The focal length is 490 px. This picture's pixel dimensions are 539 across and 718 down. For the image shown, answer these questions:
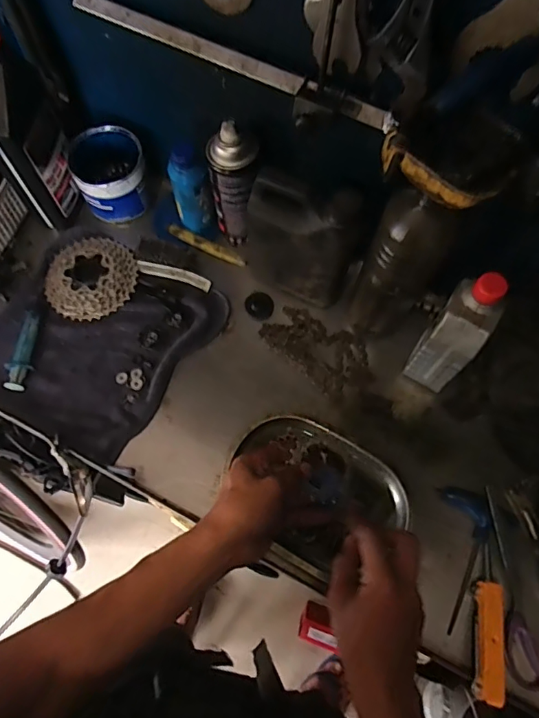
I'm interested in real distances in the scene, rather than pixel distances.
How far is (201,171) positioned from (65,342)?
0.288 metres

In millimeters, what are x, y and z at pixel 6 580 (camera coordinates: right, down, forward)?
(-729, 614, 1360)

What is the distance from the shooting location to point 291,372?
2.110 ft

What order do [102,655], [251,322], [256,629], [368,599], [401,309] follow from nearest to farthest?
[102,655] < [368,599] < [401,309] < [251,322] < [256,629]

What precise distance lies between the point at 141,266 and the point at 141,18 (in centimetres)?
29.5

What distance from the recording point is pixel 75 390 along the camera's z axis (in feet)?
2.056

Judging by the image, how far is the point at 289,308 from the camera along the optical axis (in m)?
0.681

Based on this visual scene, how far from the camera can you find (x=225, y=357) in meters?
0.651

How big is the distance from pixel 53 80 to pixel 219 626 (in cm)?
123.1

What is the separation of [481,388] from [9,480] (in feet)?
2.823

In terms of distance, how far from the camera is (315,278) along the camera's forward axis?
0.609m

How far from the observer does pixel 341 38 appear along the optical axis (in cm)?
44.2

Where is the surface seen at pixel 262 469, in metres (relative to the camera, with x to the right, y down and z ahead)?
(-0.006, 0.108, 0.482)

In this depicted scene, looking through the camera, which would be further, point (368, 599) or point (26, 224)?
point (26, 224)

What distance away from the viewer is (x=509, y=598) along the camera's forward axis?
1.751ft

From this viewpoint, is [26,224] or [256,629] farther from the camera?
[256,629]

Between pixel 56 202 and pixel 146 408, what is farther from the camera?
pixel 56 202

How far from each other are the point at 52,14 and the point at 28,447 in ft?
2.123

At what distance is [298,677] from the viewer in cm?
120.0

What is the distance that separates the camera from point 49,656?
1.196 feet

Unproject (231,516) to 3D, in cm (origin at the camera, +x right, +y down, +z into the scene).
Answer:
(-3.4, 13.9, 43.3)

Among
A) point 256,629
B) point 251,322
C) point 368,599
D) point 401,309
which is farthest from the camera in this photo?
point 256,629

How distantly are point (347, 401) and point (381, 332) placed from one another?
0.342 ft
